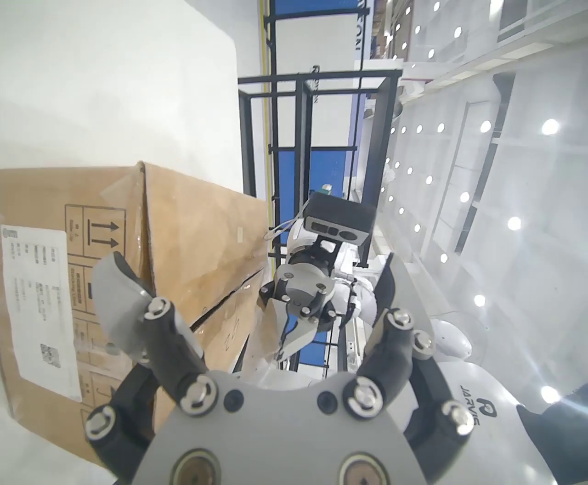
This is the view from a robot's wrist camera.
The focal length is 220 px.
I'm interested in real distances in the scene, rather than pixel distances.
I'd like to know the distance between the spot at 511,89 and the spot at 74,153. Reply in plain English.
Close to 18.0 feet.
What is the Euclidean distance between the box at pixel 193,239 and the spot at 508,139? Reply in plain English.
Just about 17.7 feet.
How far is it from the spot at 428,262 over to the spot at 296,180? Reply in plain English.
I get 18.8 feet.
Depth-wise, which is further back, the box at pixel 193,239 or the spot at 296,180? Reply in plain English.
The spot at 296,180 is more distant.
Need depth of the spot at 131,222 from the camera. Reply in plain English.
Roughly 0.4 feet.
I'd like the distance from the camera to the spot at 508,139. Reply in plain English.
The spot at 508,139 sits about 11.2 feet away.
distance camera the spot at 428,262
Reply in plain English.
Looks like 17.6 feet.
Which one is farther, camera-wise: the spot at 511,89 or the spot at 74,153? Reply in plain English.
The spot at 511,89 is further.
